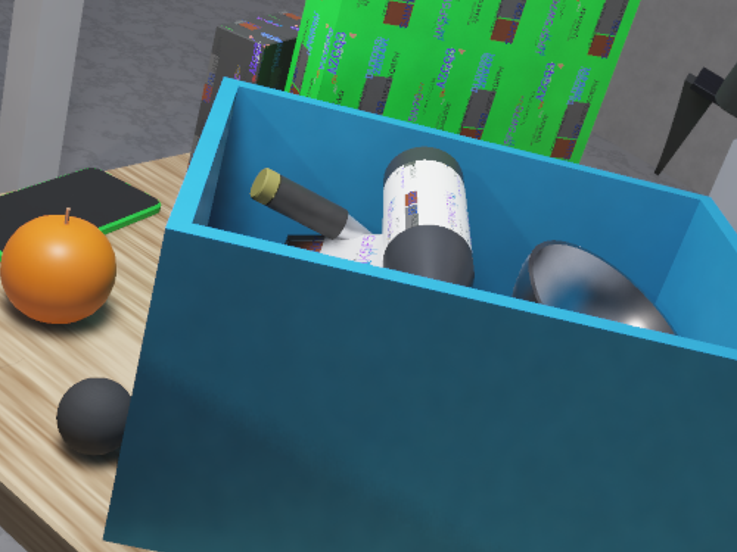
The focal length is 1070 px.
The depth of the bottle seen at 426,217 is 53.5 cm.
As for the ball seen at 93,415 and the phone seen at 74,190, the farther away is the phone.
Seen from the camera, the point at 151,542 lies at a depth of 51.1 cm.
